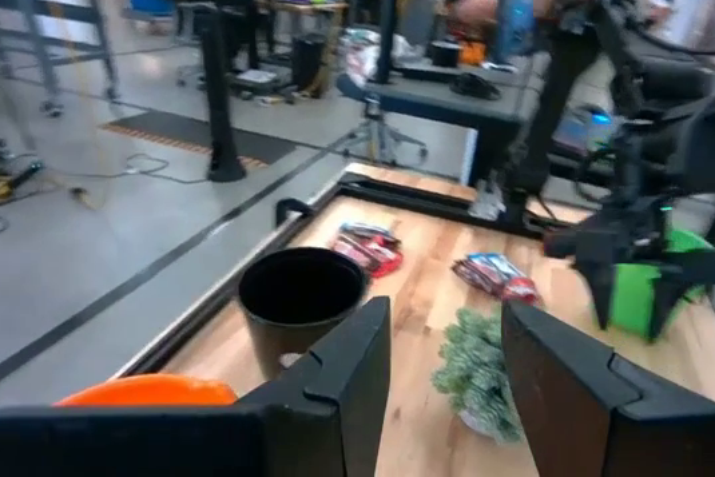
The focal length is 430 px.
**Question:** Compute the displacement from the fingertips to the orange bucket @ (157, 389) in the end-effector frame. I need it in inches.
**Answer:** Left by 8.2in / down by 6.6in / forward by 7.0in

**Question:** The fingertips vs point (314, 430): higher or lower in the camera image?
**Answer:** Higher

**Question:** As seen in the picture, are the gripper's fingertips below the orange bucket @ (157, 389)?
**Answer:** No

